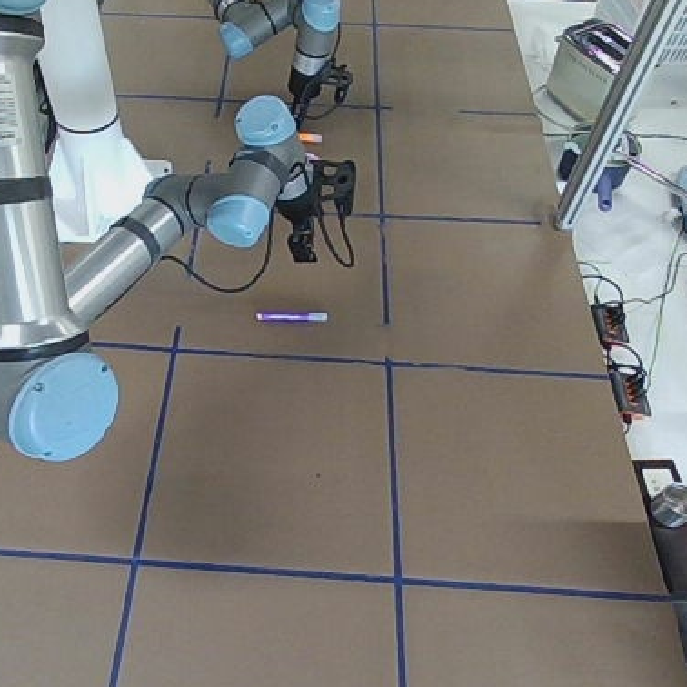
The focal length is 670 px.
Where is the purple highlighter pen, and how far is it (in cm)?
(266, 315), 129.2 cm
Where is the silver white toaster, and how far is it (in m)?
(587, 57), 1.741 m
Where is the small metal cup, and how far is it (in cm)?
(675, 506), 108.5 cm
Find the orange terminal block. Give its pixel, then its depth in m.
(627, 384), 1.287 m
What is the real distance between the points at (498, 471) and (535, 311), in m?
0.37
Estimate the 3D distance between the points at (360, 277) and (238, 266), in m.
0.25
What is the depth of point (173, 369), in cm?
123.1
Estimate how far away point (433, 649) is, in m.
0.95
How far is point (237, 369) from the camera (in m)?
1.23
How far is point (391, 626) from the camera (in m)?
0.97
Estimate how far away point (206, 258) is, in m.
1.40
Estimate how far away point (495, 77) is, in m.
1.78
